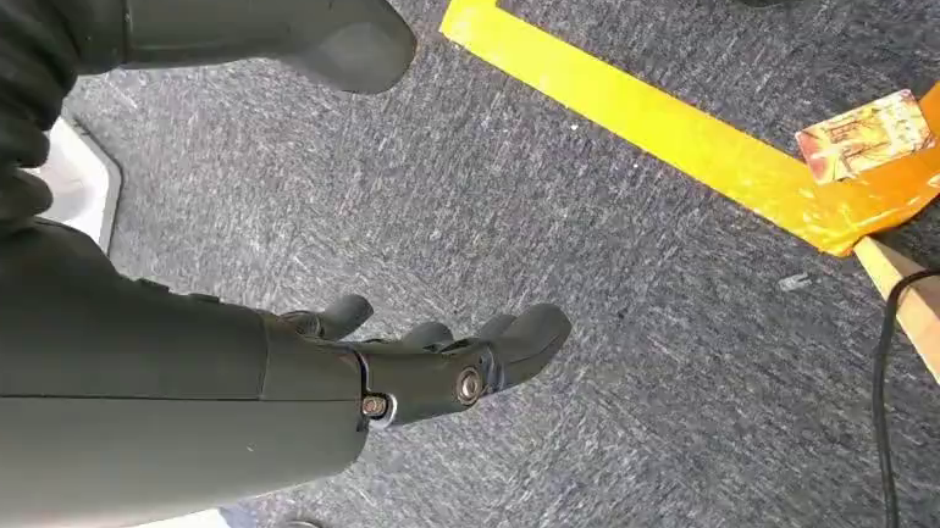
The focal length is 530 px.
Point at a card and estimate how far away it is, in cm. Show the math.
Pixel: (862, 138)
Edges: (852, 110), (875, 166)
Size in the image = √((875 − 852)² + (166 − 110)²) = 61 px
True size ≈ 7.3 cm
Distance = focal length × true size ÷ size in the image = 530 × 7.3 ÷ 61 = 63.4 cm
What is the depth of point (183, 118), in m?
1.410
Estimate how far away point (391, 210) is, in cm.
104.7
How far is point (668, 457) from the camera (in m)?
0.797
